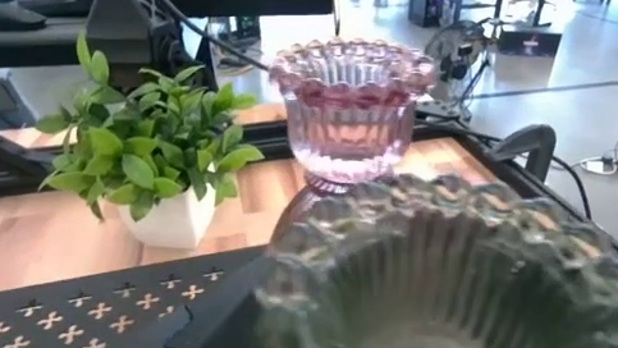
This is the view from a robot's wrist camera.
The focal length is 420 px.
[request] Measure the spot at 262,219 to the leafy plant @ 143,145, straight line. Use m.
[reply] 0.144 m or so.
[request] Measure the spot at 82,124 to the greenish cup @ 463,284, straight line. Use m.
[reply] 0.316 m or so.
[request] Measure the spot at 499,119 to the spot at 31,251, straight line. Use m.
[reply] 2.593 m or so.
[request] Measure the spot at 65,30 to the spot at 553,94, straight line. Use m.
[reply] 2.962 m or so.
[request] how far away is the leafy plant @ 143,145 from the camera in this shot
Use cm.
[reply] Its depth is about 30.2 cm.
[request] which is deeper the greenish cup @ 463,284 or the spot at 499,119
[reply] I'd go with the spot at 499,119.
